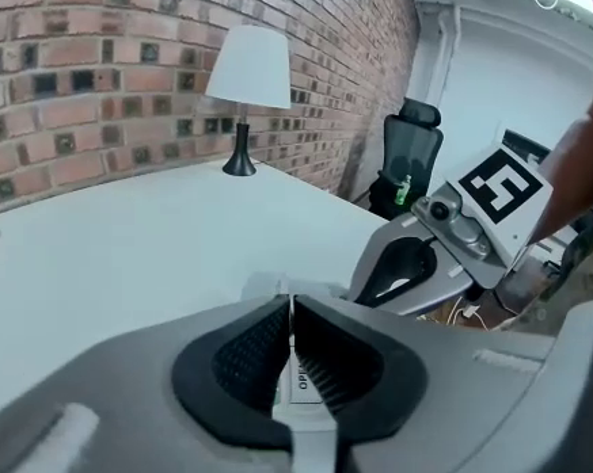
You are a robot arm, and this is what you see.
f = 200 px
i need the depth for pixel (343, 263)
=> 32.9 centimeters
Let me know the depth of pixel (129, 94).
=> 27.9 centimeters
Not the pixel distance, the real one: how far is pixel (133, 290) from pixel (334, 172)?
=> 132.8 centimeters
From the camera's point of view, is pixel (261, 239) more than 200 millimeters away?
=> yes
